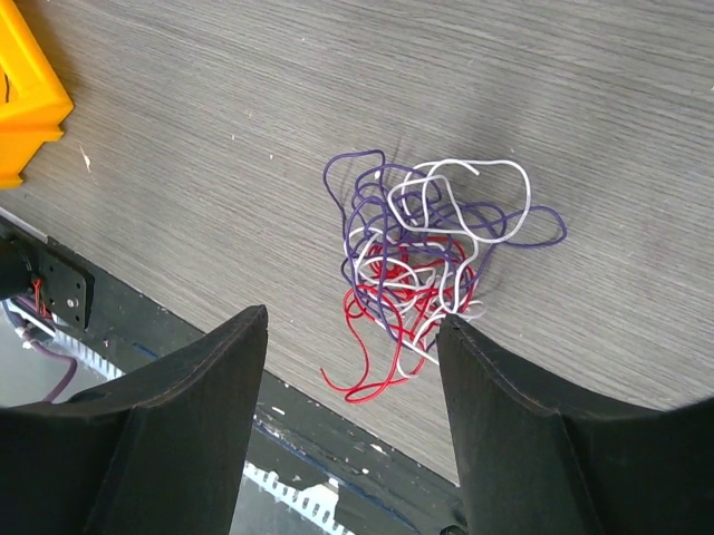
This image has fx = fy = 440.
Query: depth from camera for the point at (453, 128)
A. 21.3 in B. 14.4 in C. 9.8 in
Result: C. 9.8 in
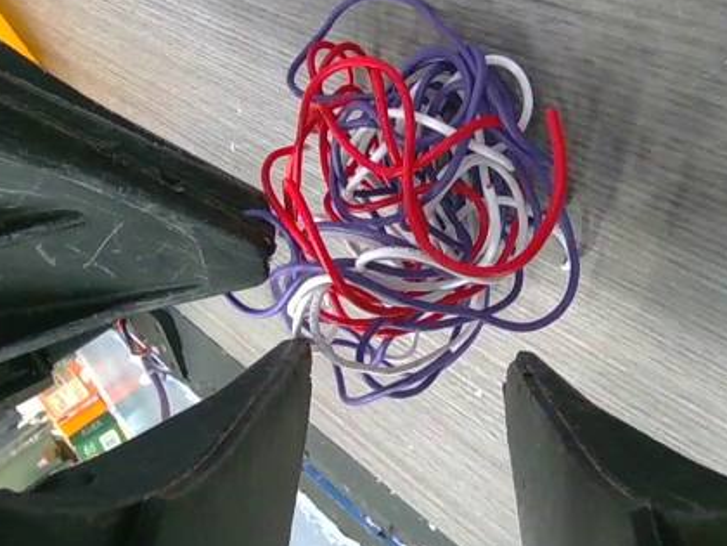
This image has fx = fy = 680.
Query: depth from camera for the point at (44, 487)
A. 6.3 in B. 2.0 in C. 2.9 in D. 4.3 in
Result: C. 2.9 in
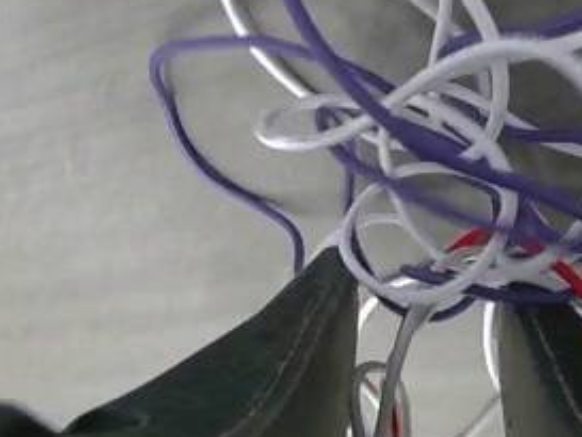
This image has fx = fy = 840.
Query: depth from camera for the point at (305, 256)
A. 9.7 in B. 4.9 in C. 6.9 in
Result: C. 6.9 in
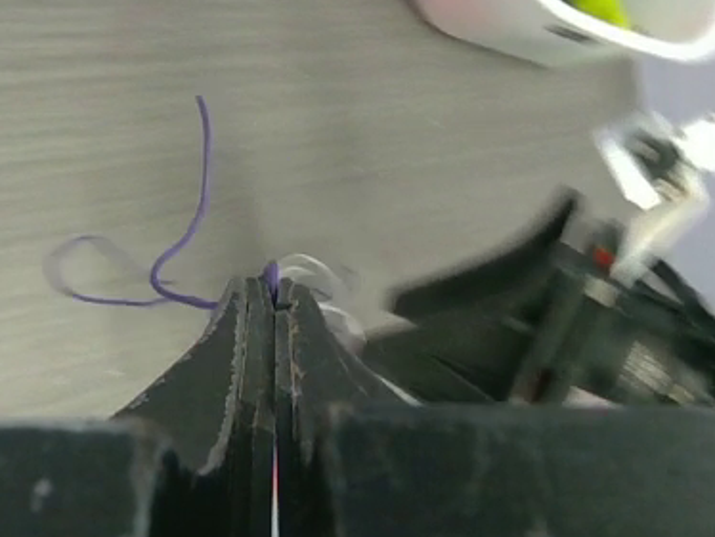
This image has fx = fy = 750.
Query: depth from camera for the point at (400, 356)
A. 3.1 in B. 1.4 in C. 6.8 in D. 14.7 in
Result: D. 14.7 in
